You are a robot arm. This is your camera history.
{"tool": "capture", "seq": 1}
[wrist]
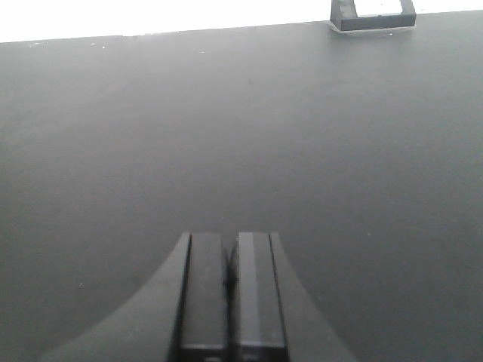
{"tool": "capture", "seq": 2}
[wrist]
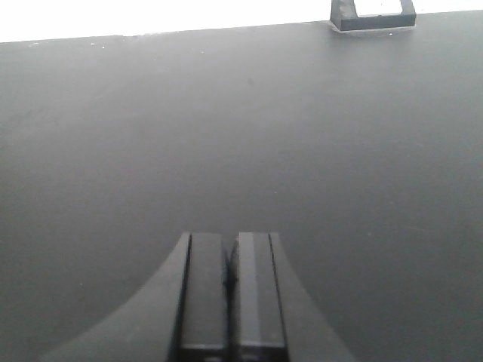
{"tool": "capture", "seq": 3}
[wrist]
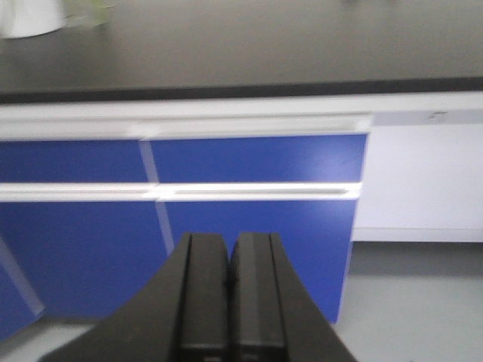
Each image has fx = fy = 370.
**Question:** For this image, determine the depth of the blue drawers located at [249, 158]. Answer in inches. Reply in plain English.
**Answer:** By my estimate, the blue drawers located at [249, 158] are 25.5 inches from the camera.

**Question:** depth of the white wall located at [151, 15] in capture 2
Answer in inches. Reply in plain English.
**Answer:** Looking through the camera, the white wall located at [151, 15] in capture 2 is about 35.7 inches away.

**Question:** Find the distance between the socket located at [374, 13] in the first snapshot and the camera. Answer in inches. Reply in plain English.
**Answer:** The socket located at [374, 13] in the first snapshot appears at a camera distance of 29.5 inches.

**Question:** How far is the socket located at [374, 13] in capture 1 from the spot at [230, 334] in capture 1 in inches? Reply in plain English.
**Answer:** The estimated distance from the spot at [230, 334] in capture 1 to the socket located at [374, 13] in capture 1 is 31.5 inches.

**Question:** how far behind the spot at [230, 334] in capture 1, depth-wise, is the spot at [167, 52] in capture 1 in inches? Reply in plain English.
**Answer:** Relative to the spot at [230, 334] in capture 1, the spot at [167, 52] in capture 1 is further back by 25.4 inches.

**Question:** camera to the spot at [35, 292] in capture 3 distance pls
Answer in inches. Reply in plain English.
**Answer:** The spot at [35, 292] in capture 3 lies at roughly 36.3 inches from the camera.

